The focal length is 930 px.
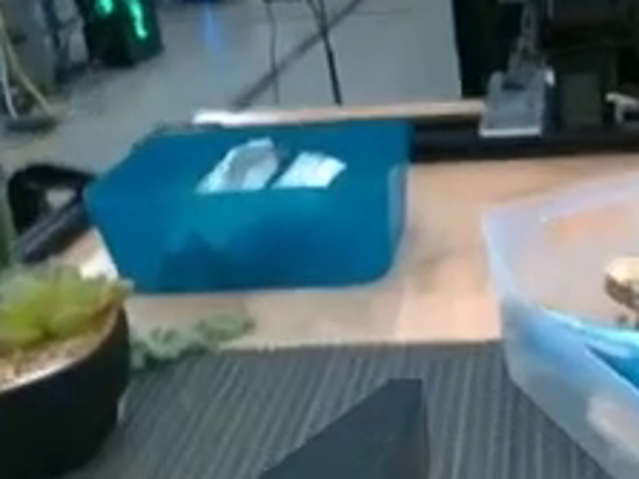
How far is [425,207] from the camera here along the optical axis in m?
0.661

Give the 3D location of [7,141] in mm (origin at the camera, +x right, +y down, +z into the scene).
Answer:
(-1254, -402, 4116)

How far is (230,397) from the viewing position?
47.0 centimetres

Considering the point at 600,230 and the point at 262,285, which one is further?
the point at 262,285

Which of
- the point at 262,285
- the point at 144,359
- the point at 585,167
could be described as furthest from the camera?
the point at 585,167

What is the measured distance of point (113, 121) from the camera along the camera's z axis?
4.197 metres

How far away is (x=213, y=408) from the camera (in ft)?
1.523

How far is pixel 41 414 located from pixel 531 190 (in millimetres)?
388

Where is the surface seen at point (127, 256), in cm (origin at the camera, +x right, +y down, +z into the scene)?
(-11.1, 1.0, 58.7)

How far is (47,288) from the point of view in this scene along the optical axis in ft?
1.389

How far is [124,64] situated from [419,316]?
489.9cm

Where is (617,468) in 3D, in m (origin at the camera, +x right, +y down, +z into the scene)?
(0.118, 0.091, 0.352)

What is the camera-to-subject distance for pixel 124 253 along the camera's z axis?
0.586m

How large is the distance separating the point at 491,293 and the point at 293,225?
0.122 meters

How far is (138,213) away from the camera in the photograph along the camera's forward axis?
22.56 inches

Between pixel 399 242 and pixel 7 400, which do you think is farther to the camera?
pixel 399 242

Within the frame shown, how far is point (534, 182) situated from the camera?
67.5 cm

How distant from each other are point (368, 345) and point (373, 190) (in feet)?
0.314

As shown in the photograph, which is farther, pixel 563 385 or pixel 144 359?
pixel 144 359

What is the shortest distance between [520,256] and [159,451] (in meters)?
0.193

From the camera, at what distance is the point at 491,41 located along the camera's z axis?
1133 mm

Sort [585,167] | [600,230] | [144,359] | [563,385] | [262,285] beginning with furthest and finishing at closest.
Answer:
1. [585,167]
2. [262,285]
3. [144,359]
4. [600,230]
5. [563,385]

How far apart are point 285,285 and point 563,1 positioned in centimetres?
29.8
